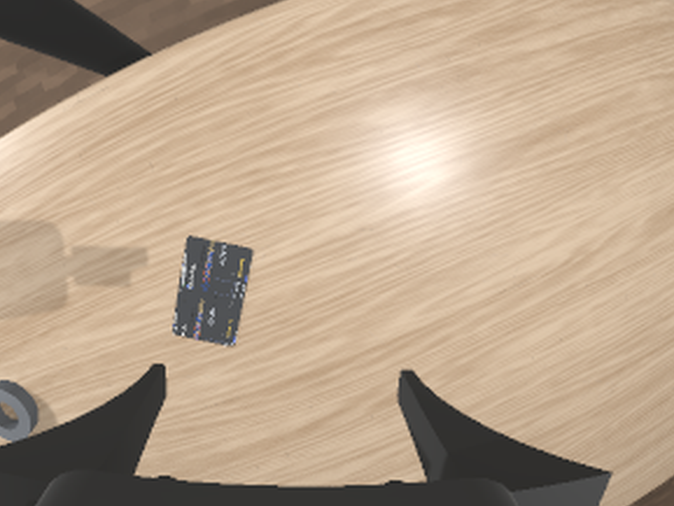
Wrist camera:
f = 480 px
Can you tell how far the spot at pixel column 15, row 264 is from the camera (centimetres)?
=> 34.5 cm
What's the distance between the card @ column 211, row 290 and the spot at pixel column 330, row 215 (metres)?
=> 0.112 m
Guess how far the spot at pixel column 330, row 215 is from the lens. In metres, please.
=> 0.370 m
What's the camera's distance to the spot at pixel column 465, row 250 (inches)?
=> 15.4 in
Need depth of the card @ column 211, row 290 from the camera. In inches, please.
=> 14.6 in
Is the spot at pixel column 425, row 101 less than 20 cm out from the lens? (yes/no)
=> no
